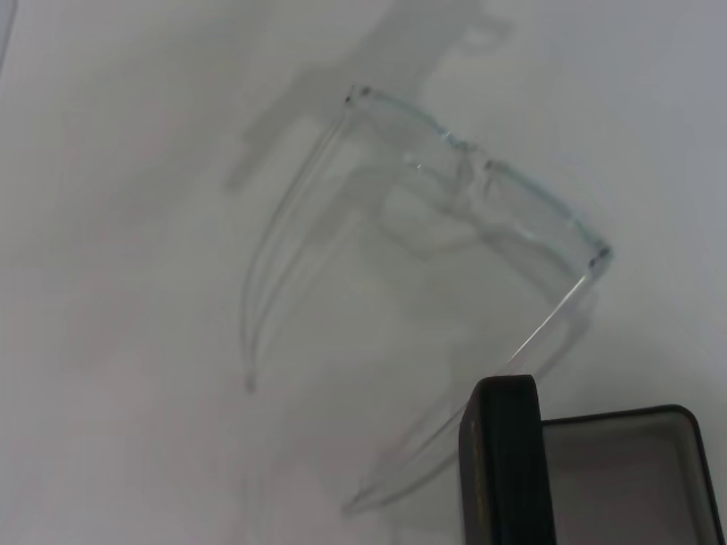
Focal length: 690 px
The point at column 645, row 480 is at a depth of 0.256 metres.
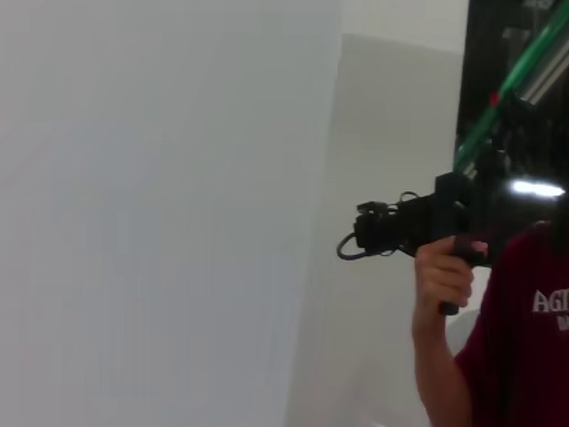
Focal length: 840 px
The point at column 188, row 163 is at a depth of 0.862 metres.
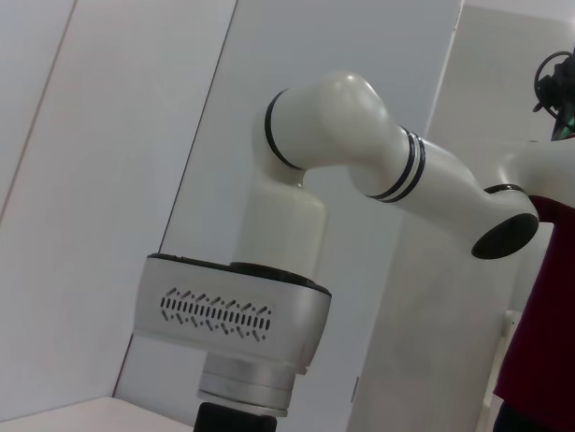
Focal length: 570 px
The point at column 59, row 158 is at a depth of 0.695 metres.
